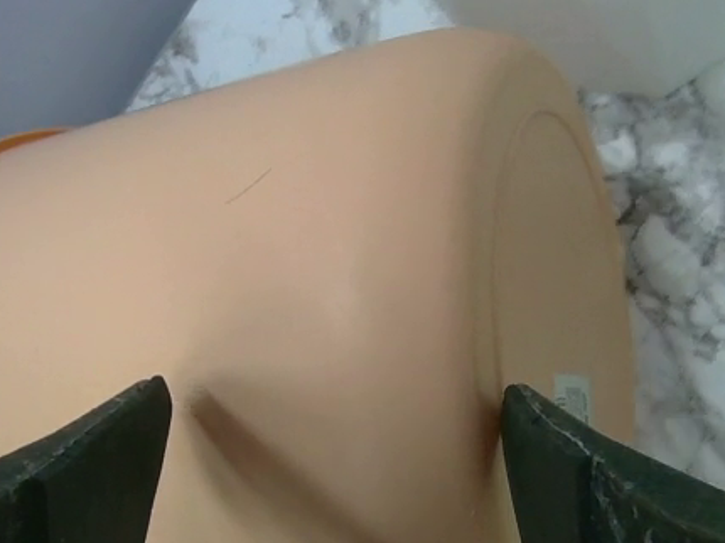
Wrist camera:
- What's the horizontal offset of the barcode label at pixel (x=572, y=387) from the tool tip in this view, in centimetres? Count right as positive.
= +7.0
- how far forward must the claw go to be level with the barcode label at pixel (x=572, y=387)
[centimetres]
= 2.8
